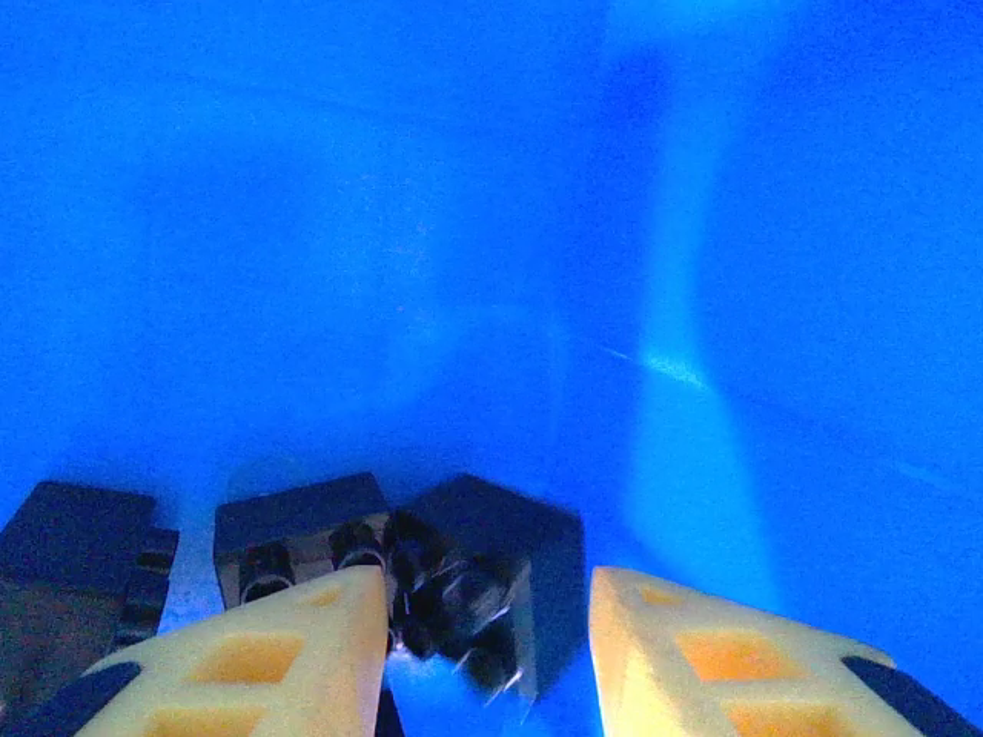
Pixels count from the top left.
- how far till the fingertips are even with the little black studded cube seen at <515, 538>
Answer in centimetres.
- Something like 1.6 cm.
